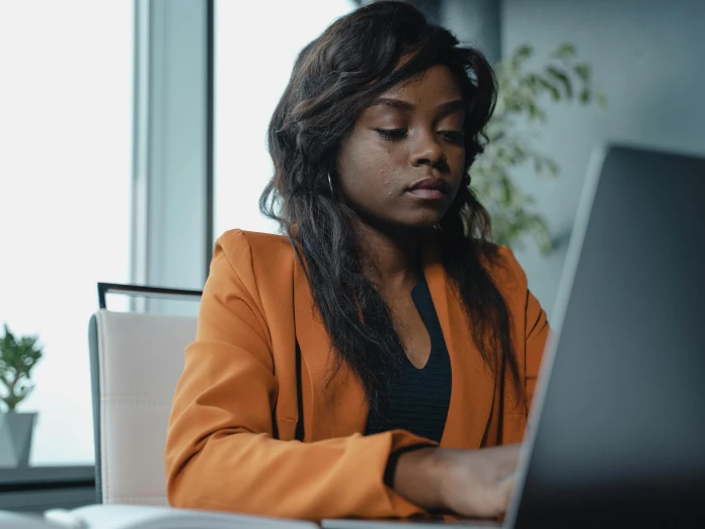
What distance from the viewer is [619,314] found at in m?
0.46

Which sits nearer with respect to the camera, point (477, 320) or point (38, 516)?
point (38, 516)

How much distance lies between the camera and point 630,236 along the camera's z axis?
1.50ft

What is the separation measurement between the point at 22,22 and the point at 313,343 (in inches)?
53.4

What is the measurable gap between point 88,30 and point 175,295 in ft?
3.88

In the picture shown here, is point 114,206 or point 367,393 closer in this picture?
point 367,393

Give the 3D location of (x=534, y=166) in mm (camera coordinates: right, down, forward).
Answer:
(698, -375, 3152)

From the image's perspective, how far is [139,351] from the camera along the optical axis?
1179 mm

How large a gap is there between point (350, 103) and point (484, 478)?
0.76 metres

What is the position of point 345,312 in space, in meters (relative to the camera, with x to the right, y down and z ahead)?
(-0.01, 0.07, 1.20)

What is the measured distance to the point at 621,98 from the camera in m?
3.02

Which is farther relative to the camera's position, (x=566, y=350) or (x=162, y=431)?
(x=162, y=431)

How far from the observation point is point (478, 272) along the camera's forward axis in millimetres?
1424

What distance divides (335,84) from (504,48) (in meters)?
2.21

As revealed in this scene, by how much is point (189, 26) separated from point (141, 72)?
0.21 meters

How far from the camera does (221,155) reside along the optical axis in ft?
8.37

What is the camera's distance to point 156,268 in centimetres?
242

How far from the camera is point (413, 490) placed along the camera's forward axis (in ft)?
2.16

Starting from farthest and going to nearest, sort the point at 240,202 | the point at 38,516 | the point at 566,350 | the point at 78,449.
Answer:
1. the point at 240,202
2. the point at 78,449
3. the point at 38,516
4. the point at 566,350

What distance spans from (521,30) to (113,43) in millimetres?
1666

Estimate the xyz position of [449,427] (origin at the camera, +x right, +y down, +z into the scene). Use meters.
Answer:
(0.14, 0.24, 1.19)

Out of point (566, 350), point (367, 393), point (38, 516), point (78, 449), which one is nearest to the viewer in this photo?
point (566, 350)

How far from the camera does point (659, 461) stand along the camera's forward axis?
47cm
